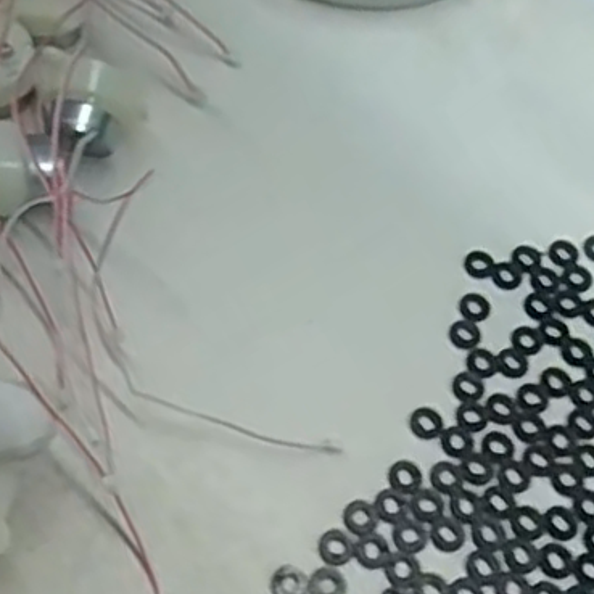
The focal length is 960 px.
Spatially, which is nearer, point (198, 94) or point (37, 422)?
point (37, 422)

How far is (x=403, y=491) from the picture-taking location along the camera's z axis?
294 millimetres

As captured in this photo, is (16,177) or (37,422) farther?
(16,177)

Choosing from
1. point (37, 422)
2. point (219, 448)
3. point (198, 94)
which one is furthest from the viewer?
point (198, 94)

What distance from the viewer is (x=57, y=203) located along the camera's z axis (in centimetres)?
30.1

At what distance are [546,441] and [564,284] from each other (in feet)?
0.195

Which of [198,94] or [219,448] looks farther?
[198,94]

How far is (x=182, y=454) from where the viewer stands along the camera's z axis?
296mm

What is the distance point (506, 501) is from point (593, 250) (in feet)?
0.327

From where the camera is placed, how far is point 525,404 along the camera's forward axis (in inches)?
12.26

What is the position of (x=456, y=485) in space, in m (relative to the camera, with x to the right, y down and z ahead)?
(0.049, 0.058, 0.296)

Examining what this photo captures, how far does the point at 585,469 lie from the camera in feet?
0.992

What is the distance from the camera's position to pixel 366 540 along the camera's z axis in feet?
0.939

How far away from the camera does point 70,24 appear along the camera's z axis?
348 mm

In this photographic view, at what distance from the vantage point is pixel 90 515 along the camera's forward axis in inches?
11.25

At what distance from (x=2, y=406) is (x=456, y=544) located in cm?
13.7

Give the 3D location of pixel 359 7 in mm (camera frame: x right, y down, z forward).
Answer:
(25, -116, 384)

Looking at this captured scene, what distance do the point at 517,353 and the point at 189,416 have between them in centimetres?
11.0

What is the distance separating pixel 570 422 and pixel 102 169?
0.180 metres

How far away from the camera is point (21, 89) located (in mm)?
341

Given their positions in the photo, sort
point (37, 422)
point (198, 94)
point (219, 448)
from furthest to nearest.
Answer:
point (198, 94) → point (219, 448) → point (37, 422)

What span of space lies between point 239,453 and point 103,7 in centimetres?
16.9

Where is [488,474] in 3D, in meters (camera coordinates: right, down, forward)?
(0.059, 0.055, 0.299)
